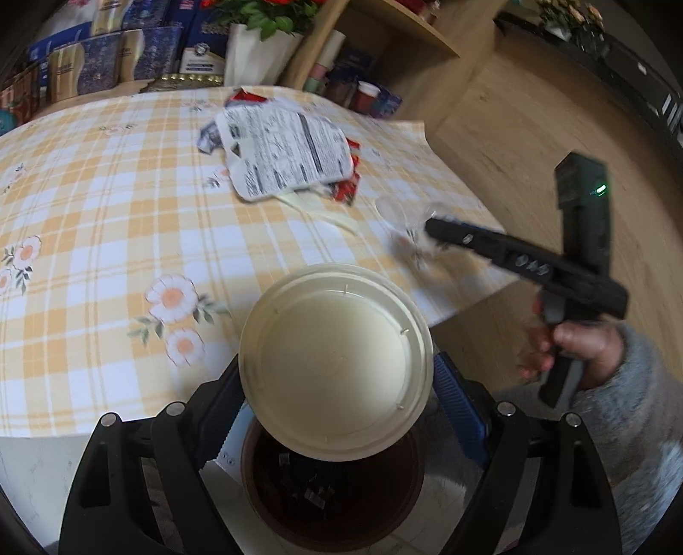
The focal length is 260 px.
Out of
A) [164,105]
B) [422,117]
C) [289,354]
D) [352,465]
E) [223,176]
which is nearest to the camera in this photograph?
[289,354]

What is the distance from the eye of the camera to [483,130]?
0.665 m

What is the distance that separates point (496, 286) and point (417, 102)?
2.238ft

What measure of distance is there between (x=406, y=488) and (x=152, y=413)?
36.5 centimetres

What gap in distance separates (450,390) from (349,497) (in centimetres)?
45.5

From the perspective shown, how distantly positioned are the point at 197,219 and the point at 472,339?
0.891 m

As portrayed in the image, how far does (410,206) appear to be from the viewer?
40.1 cm

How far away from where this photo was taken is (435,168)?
628 millimetres

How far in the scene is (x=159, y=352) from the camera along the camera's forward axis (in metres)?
0.136

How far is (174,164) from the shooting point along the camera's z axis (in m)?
0.235

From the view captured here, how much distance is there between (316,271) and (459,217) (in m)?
0.453

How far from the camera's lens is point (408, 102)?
74.0 cm

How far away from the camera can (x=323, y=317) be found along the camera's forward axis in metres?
0.127

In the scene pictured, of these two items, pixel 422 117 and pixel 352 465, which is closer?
pixel 352 465

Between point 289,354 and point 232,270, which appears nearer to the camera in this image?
point 289,354

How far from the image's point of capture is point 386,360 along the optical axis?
0.121 meters

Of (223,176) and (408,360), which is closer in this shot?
(408,360)

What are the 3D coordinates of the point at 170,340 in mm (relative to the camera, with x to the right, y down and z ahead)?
(-113, 41, 144)

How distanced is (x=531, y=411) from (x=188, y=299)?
422 millimetres

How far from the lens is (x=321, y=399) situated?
0.107m

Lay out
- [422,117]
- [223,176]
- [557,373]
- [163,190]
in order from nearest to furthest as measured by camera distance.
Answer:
1. [557,373]
2. [163,190]
3. [223,176]
4. [422,117]

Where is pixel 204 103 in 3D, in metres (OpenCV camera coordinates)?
(-0.245, -0.316, 0.352)

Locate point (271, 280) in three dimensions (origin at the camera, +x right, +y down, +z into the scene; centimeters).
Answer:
(-5.7, 0.2, 20.9)
